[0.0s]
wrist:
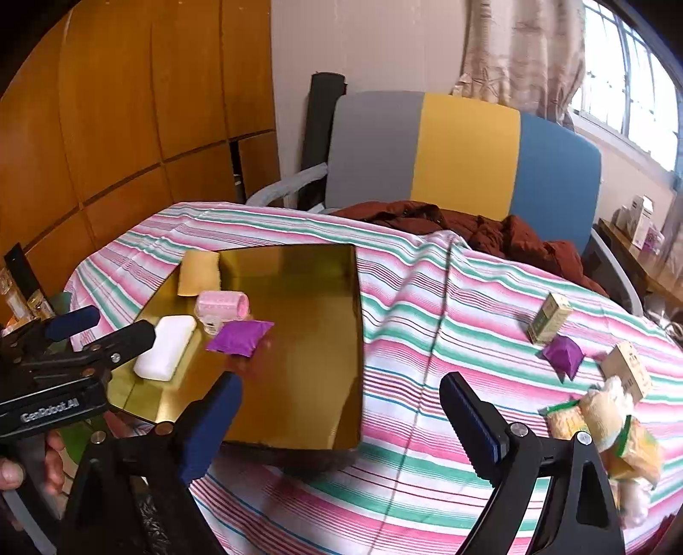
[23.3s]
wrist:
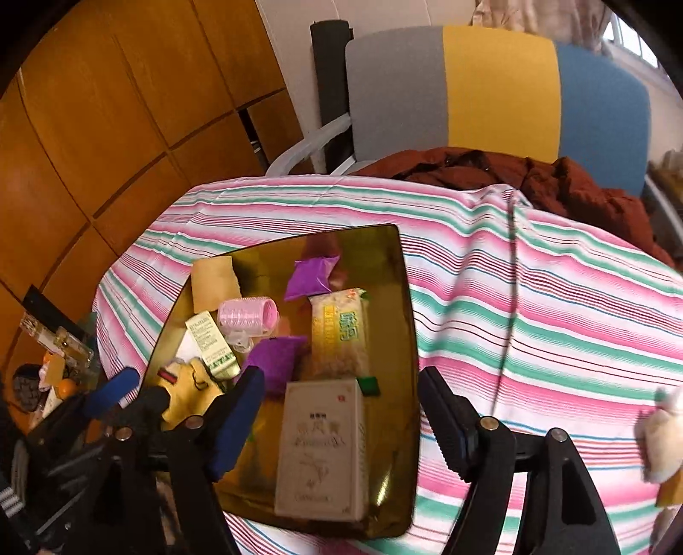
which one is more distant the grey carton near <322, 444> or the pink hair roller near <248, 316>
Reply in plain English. Of the grey carton near <322, 444> and the pink hair roller near <248, 316>, the more remote from the camera is the pink hair roller.
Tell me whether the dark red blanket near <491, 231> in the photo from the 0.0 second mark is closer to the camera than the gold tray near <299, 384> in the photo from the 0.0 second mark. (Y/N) N
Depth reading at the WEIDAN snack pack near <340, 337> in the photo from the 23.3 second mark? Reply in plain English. The estimated depth of the WEIDAN snack pack near <340, 337> in the photo from the 23.3 second mark from the camera is 23.2 centimetres.
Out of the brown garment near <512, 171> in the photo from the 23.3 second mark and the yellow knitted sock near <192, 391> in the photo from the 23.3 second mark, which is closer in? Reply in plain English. In the comparison between the brown garment near <512, 171> in the photo from the 23.3 second mark and the yellow knitted sock near <192, 391> in the photo from the 23.3 second mark, the closer to the camera is the yellow knitted sock.
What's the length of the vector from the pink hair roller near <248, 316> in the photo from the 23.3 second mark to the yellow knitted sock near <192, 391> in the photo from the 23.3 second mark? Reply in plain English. The Euclidean distance from the pink hair roller near <248, 316> in the photo from the 23.3 second mark to the yellow knitted sock near <192, 391> in the photo from the 23.3 second mark measures 9.9 centimetres.
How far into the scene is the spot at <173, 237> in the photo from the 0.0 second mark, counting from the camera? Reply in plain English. The spot at <173, 237> in the photo from the 0.0 second mark appears at a camera distance of 55.2 centimetres.
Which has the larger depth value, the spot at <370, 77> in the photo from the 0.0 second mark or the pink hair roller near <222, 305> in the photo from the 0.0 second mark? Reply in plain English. Of the pair the spot at <370, 77> in the photo from the 0.0 second mark and the pink hair roller near <222, 305> in the photo from the 0.0 second mark, the one farther out is the spot at <370, 77> in the photo from the 0.0 second mark.
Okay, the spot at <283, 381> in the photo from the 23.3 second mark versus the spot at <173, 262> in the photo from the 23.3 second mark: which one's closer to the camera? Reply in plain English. The nearer to the camera, of the spot at <283, 381> in the photo from the 23.3 second mark and the spot at <173, 262> in the photo from the 23.3 second mark, is the spot at <283, 381> in the photo from the 23.3 second mark.
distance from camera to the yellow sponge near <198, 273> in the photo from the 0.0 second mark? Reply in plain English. The image puts the yellow sponge near <198, 273> in the photo from the 0.0 second mark at a depth of 34.1 centimetres.
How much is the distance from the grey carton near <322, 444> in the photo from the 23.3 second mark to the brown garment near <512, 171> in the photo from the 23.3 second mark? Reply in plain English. Going straight from the grey carton near <322, 444> in the photo from the 23.3 second mark to the brown garment near <512, 171> in the photo from the 23.3 second mark covers 77.4 centimetres.
